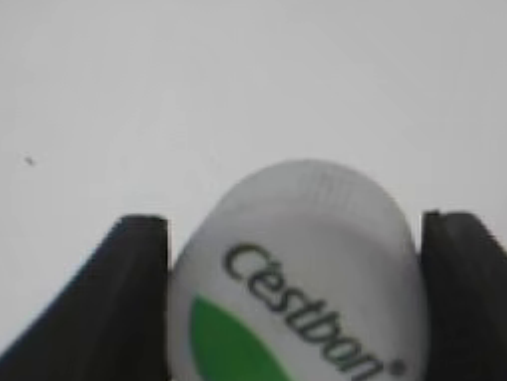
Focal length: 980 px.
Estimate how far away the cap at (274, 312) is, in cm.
10.9
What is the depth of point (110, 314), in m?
0.092
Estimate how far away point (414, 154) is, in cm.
28.9
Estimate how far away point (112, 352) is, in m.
0.089
